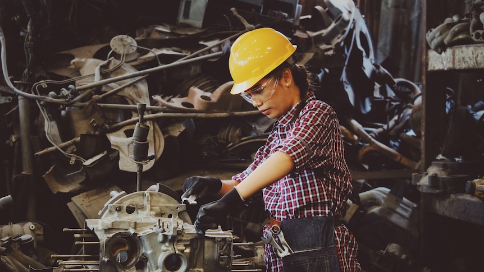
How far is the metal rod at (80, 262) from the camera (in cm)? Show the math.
Edge pixels: (57, 262), (98, 262)
Actual size across the line of sight ≈ 17.1 cm
Apparent size = 98 - 57 = 41 px
Focal length ≈ 480 px
Depth = focal length × actual size / apparent size = 480 × 17.1 / 41 = 200.2 cm
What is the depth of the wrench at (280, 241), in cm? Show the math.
Edge pixels: (269, 225), (286, 256)
Actual size across the line of sight ≈ 14.4 cm
Apparent size = √((286 - 269)² + (256 - 225)²) = 35 px
Depth = focal length × actual size / apparent size = 480 × 14.4 / 35 = 197.5 cm
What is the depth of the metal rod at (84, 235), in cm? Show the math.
Edge pixels: (73, 235), (94, 235)
Actual size across the line of sight ≈ 8.9 cm
Apparent size = 94 - 73 = 21 px
Depth = focal length × actual size / apparent size = 480 × 8.9 / 21 = 203.4 cm
